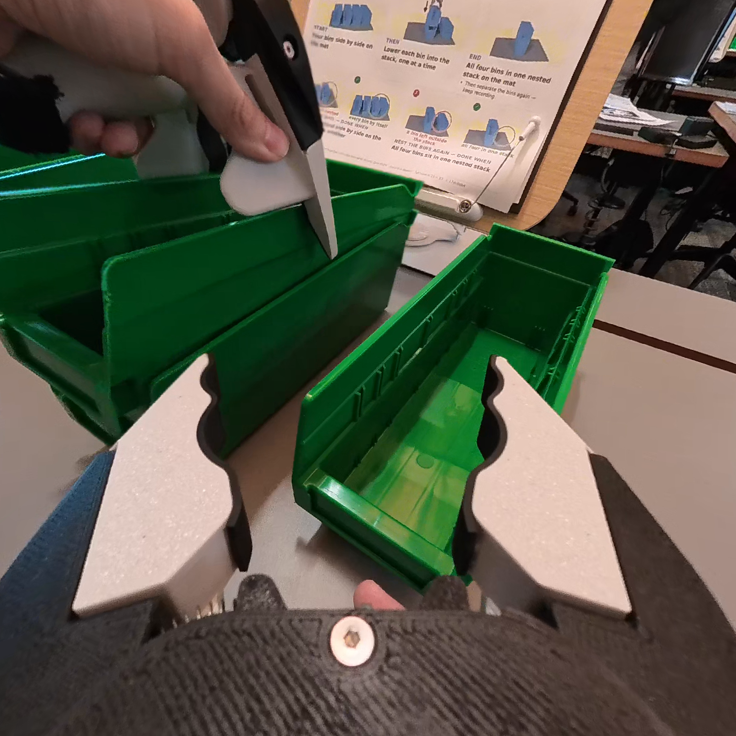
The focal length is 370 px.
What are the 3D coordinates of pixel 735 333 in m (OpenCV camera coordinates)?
(0.426, -0.039, 0.453)

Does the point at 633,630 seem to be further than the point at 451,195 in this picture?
No

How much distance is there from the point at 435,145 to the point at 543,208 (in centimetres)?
12.4

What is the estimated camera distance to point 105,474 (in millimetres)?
75

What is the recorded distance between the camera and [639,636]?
5.4cm

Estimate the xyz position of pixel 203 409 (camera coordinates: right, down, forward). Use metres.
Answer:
(-0.043, 0.011, 0.095)

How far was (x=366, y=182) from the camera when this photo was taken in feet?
1.108

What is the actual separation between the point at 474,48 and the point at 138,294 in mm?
398

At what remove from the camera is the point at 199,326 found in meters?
0.173

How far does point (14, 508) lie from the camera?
0.215 m

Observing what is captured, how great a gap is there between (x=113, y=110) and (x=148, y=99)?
1.6cm

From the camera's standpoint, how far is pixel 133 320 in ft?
0.459

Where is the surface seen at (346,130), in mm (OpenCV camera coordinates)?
(-24, -258, 413)

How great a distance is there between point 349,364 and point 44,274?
6.25 inches

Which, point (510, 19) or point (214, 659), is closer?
point (214, 659)

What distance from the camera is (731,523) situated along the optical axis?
0.877 feet

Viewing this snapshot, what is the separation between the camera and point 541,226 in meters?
2.548

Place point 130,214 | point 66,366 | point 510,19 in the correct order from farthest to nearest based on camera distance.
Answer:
point 510,19 → point 130,214 → point 66,366

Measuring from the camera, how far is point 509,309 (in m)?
0.382

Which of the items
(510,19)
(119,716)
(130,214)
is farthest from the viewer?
(510,19)

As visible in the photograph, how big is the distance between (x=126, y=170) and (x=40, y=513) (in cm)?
37.3

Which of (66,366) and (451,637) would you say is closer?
(451,637)

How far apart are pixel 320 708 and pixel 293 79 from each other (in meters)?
0.211
